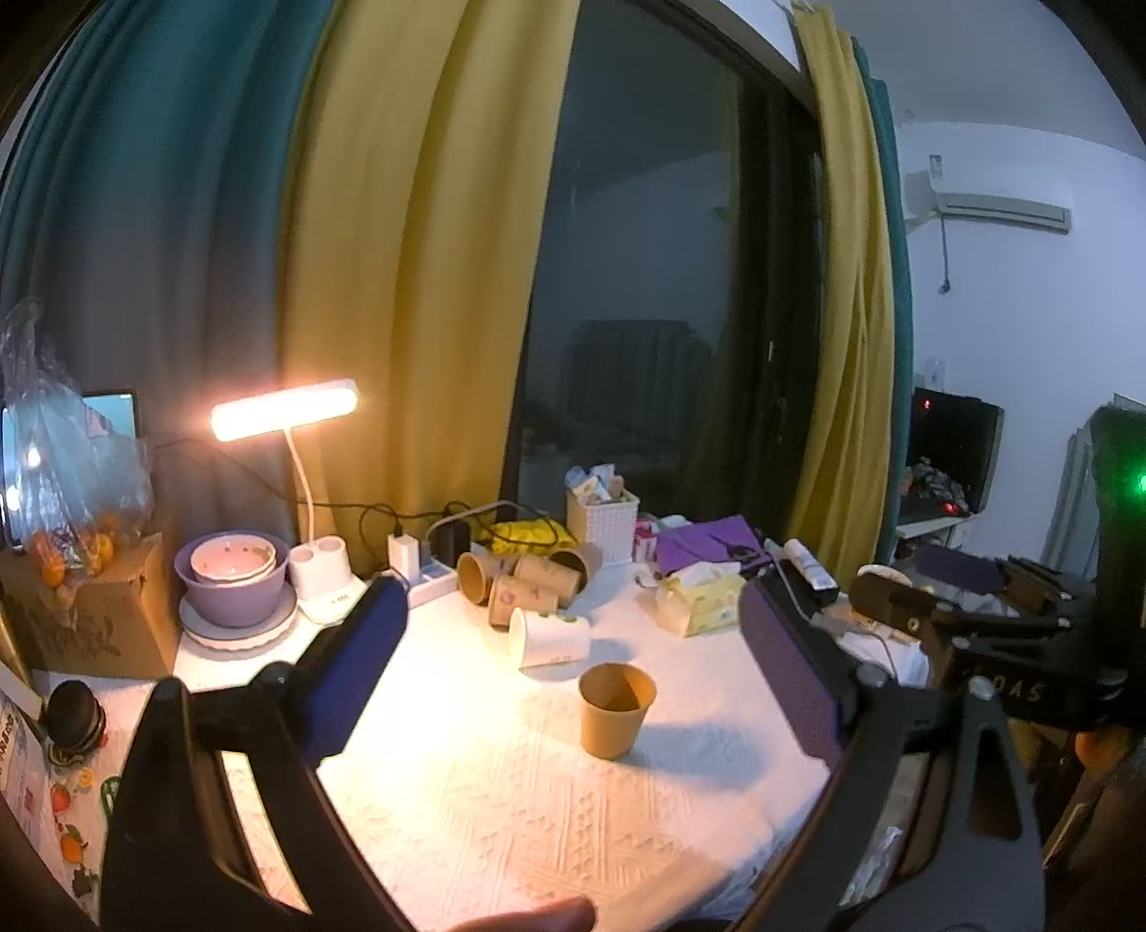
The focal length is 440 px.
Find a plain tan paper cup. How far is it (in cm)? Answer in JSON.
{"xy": [538, 571], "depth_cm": 59.3}
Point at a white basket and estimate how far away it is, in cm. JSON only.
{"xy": [607, 525], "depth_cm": 71.5}
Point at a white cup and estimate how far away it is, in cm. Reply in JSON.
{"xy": [543, 639], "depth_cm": 45.2}
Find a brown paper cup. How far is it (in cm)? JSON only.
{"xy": [618, 694], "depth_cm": 37.9}
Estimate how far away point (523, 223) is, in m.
0.534
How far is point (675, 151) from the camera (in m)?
0.982
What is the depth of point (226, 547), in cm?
45.1
